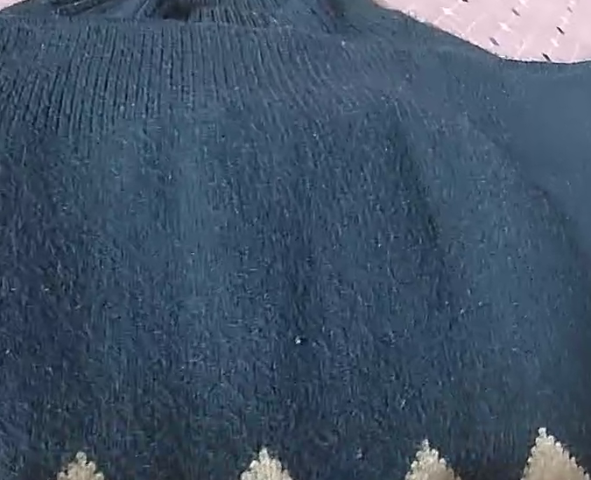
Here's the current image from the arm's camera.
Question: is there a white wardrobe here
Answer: No.

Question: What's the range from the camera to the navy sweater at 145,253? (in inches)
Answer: 5.8

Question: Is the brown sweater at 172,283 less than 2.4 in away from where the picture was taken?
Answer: No brown sweater in this image.

